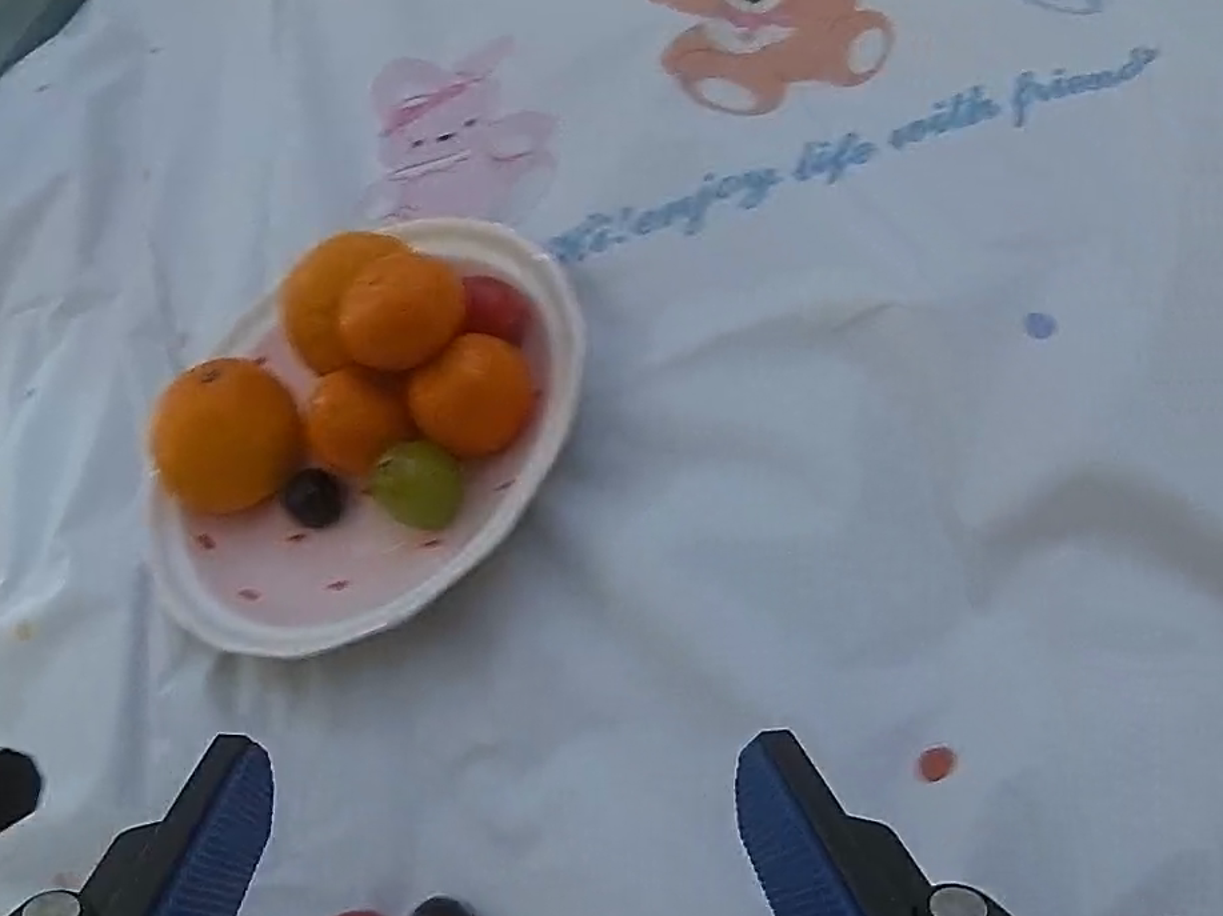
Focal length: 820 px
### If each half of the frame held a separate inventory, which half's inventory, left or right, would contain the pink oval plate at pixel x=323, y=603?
Left

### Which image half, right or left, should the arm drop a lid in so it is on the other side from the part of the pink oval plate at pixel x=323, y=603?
Right

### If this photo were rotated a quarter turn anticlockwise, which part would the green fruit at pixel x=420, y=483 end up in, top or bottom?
Bottom

